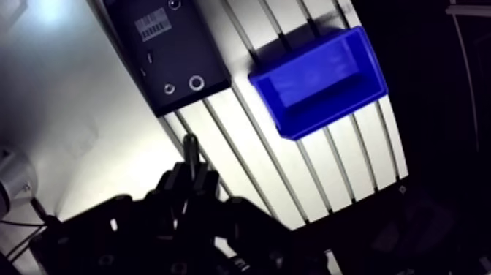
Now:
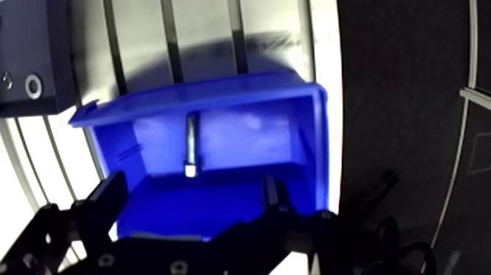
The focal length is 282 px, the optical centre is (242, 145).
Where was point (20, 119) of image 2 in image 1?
[180, 110]
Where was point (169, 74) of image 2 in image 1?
[283, 49]
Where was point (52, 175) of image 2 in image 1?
[215, 140]
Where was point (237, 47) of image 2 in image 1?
[311, 26]
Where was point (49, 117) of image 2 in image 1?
[209, 99]
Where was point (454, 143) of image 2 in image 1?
[459, 56]
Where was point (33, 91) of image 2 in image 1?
[197, 85]
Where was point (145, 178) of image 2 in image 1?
[285, 111]
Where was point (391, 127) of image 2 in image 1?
[403, 62]
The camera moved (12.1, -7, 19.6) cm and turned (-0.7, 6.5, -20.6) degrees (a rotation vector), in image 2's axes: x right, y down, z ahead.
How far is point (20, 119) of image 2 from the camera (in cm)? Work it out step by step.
In image 1: (180, 110)
Lens distortion: too large to triangulate
Estimated depth ≈ 22.9 cm
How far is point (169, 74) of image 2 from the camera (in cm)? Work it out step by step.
In image 1: (283, 49)
Lens distortion: too large to triangulate
Estimated depth ≈ 20.7 cm
